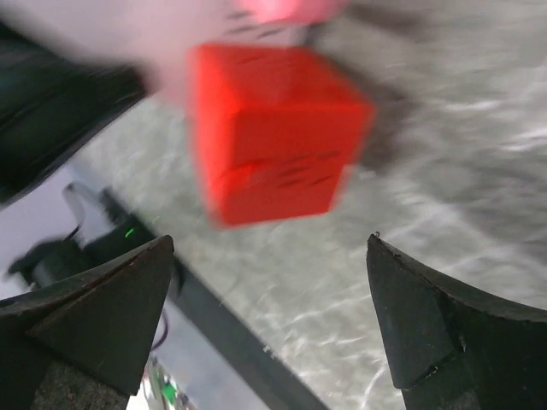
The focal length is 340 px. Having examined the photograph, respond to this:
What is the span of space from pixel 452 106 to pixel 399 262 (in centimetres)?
7.7

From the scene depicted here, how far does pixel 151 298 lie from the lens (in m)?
0.13

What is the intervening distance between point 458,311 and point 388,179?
114 mm

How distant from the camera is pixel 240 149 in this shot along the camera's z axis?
121mm

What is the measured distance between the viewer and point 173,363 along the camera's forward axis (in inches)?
27.77

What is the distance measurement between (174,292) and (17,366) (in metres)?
0.44

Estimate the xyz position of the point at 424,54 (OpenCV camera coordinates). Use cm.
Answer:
(6.1, -6.3, 14.1)

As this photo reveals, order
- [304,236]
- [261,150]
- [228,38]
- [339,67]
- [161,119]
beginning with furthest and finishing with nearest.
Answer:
[161,119], [304,236], [339,67], [228,38], [261,150]

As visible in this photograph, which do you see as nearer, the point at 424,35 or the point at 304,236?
the point at 424,35

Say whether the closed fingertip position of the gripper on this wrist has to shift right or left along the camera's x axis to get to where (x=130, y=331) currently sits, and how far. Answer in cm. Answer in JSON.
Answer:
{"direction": "left", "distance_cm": 4.4}

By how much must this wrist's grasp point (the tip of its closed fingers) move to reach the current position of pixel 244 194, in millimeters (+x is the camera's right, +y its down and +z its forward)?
(-9, -22, -12)

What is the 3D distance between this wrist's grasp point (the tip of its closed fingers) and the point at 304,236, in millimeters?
98

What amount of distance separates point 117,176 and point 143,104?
18.0 centimetres

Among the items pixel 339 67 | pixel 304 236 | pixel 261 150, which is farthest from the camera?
pixel 304 236

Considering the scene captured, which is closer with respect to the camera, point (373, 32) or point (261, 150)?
point (261, 150)

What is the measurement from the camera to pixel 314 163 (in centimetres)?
13.7

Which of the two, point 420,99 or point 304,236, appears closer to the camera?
point 420,99

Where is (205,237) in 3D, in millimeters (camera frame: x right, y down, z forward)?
(-79, 36, 358)

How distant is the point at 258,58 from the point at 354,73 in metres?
0.05

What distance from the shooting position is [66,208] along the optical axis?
2.259ft

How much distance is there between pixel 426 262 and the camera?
0.600 ft

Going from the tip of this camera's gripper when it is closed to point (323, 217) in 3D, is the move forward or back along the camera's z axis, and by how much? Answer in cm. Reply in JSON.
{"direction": "forward", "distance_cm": 7.4}

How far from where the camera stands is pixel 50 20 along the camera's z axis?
0.425ft

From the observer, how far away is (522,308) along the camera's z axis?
0.240 feet

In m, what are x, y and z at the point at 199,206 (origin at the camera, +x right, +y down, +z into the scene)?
(-0.080, 0.003, 0.337)

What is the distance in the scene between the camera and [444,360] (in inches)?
3.03
